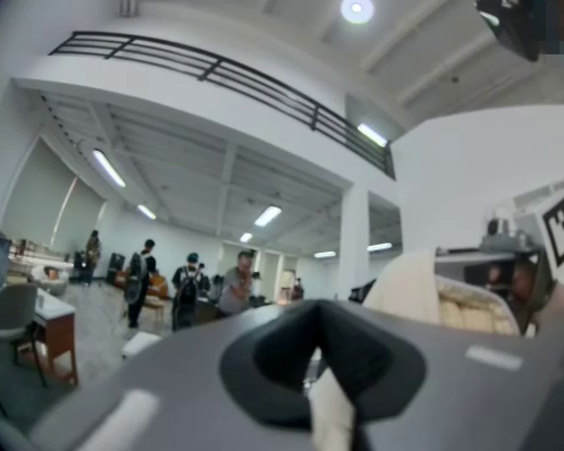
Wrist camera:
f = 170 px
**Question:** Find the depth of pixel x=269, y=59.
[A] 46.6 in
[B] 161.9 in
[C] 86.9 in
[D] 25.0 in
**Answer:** [C]

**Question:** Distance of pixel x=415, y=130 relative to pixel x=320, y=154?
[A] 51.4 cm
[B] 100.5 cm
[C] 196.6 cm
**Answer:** [C]

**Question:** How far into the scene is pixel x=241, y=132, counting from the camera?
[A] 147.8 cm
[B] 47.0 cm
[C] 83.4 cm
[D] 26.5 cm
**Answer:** [A]

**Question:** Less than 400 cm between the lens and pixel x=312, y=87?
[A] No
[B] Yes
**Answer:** [B]

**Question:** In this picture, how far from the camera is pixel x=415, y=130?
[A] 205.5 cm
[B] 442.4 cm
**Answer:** [A]

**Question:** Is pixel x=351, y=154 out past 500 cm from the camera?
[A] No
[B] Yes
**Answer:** [A]

